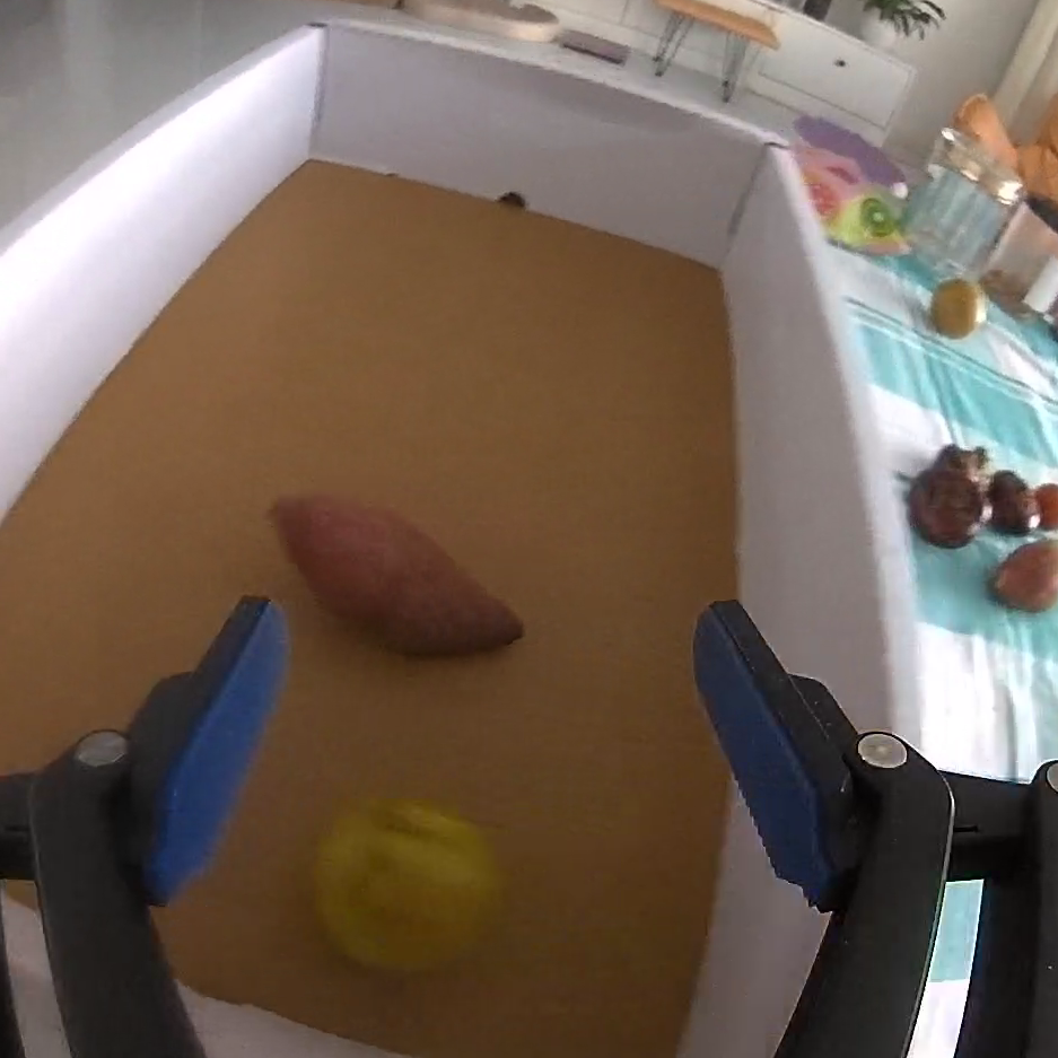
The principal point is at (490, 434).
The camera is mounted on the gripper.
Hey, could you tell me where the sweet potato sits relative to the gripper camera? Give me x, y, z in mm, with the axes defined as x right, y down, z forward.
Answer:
(-27, 47, 211)
